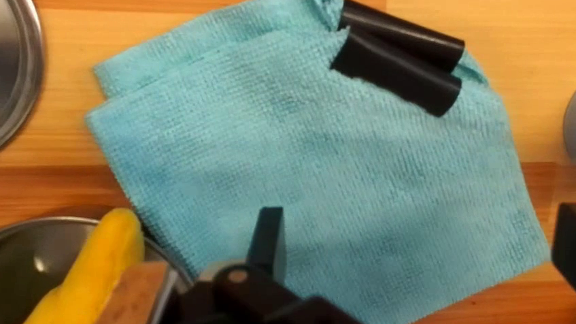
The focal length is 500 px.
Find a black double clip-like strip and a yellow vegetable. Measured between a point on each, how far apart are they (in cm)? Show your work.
Black double clip-like strip: pixel (399, 54), depth ≈ 20.6 cm
Yellow vegetable: pixel (90, 279), depth ≈ 17.2 cm
Gap across the image ≈ 14.0 cm
Depth gap = 20.6 - 17.2 = 3.4 cm
Straight-line distance = √(gap across the image² + depth gap²) = √(14.0² + 3.4²) = 14.4 cm
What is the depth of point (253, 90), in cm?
20.4
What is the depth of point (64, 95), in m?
0.211
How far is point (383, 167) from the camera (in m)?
0.220
